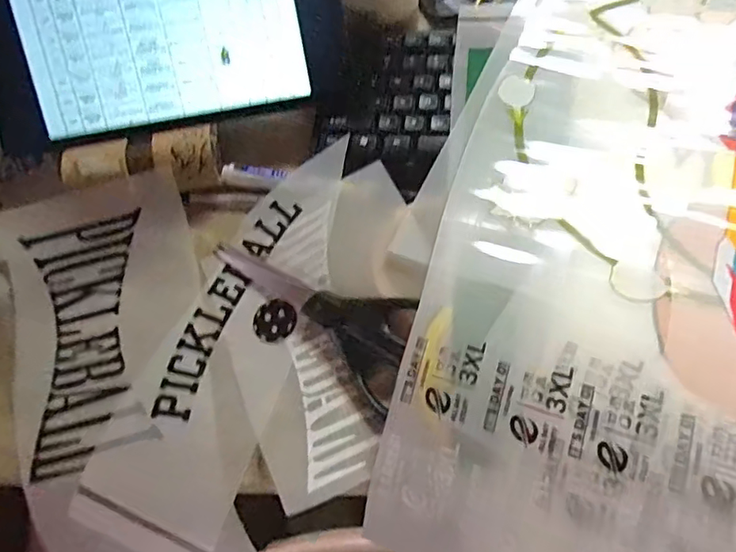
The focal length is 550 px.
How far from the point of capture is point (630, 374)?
286 millimetres

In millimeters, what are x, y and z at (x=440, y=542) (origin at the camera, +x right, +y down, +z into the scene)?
(40, 147, 322)

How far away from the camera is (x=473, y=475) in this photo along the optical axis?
0.301m

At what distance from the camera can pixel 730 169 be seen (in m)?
0.338

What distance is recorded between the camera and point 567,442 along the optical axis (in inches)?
11.26

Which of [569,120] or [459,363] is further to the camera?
[569,120]

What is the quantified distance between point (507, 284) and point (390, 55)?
0.212 metres

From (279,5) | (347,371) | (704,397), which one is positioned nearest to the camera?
(704,397)

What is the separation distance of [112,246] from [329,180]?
0.158 m

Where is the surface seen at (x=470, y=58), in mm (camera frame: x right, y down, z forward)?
(78, -167, 406)

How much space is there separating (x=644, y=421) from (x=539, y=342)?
0.198 feet

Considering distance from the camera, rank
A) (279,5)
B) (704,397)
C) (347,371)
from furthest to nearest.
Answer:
(279,5) → (347,371) → (704,397)

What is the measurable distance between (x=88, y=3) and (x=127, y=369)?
0.247 m

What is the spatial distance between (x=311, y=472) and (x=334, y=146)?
0.215m

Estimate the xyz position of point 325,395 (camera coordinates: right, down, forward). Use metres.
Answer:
(-0.026, 0.071, 0.339)

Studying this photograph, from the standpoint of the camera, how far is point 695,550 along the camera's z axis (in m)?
0.272

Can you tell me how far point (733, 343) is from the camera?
283 millimetres

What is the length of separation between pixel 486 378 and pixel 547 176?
0.462ft

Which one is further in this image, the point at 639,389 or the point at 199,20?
the point at 199,20

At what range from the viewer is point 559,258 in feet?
1.057

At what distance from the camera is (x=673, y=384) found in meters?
0.280

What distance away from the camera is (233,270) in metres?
0.380
